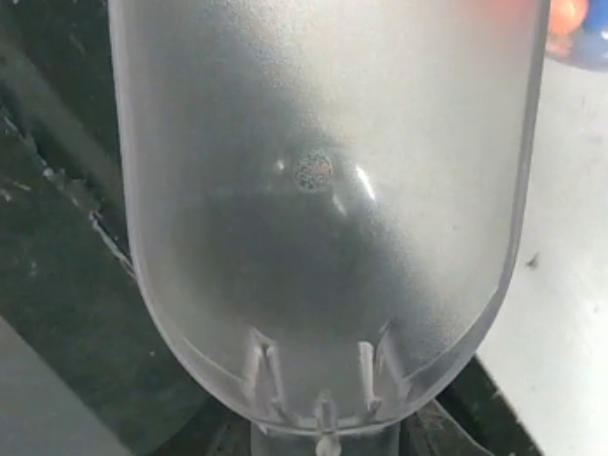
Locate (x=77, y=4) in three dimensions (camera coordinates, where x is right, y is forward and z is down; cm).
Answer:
(-7.6, 26.7, -7.5)

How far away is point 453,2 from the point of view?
101 millimetres

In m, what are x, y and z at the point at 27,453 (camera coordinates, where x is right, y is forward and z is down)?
(-0.135, 0.367, 0.111)

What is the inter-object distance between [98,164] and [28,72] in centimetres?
4.0

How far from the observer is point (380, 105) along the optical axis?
4.07 inches

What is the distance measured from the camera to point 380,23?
100 millimetres

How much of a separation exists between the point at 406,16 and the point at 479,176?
0.083ft

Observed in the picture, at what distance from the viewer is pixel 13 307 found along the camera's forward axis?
12.89 inches

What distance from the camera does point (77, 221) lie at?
0.988 ft

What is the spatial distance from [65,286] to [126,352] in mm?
38

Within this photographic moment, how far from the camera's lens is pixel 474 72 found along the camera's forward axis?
0.343 ft

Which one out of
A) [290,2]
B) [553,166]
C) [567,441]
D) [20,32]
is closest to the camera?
[290,2]

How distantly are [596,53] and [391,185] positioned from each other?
0.457 feet

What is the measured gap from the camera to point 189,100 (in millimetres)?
106

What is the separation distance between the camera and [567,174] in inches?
9.91

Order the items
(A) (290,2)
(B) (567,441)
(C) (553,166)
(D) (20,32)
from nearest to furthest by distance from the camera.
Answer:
(A) (290,2) < (C) (553,166) < (D) (20,32) < (B) (567,441)

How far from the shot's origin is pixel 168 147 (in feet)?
0.36

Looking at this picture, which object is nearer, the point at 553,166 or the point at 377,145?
the point at 377,145

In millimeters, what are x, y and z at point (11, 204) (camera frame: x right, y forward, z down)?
(-115, 305, -9)

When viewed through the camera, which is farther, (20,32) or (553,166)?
(20,32)

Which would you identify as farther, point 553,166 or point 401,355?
point 553,166

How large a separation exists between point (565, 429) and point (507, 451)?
2.7 cm

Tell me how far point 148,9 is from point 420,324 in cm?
5.8
